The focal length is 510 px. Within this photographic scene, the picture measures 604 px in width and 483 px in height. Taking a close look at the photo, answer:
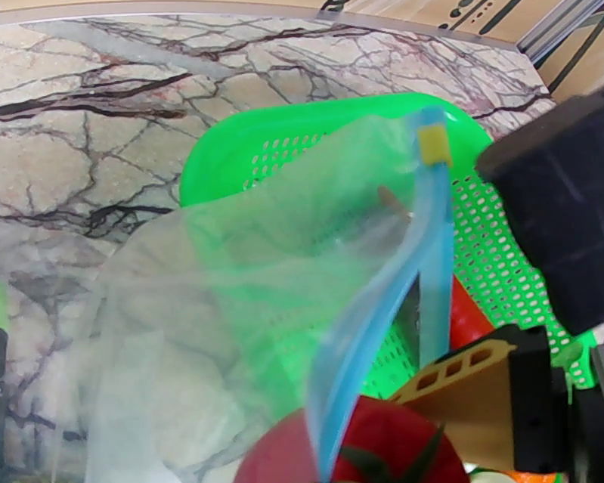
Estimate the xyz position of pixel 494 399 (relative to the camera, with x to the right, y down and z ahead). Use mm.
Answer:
(69, 57, 166)

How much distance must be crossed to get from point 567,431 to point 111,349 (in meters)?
0.258

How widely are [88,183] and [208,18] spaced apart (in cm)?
21.7

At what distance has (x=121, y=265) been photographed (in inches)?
12.50

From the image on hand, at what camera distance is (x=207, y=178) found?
10.65 inches

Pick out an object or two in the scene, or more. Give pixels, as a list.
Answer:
- zipper [369,345]
- zip-top bag [187,277]

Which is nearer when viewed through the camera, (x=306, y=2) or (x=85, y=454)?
(x=85, y=454)

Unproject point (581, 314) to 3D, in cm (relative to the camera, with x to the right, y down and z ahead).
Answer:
(5.6, 1.5, 9.0)

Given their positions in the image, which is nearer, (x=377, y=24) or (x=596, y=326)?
(x=596, y=326)

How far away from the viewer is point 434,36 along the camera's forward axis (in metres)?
0.613

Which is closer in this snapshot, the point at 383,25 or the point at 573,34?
the point at 383,25

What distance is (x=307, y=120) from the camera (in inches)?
12.41

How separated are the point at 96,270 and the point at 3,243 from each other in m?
0.070

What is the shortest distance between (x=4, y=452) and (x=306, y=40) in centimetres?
45.8

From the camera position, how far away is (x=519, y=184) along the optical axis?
0.088 metres

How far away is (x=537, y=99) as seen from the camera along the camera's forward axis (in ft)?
2.191

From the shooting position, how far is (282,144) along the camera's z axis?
1.049 ft

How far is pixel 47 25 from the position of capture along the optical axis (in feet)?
1.226
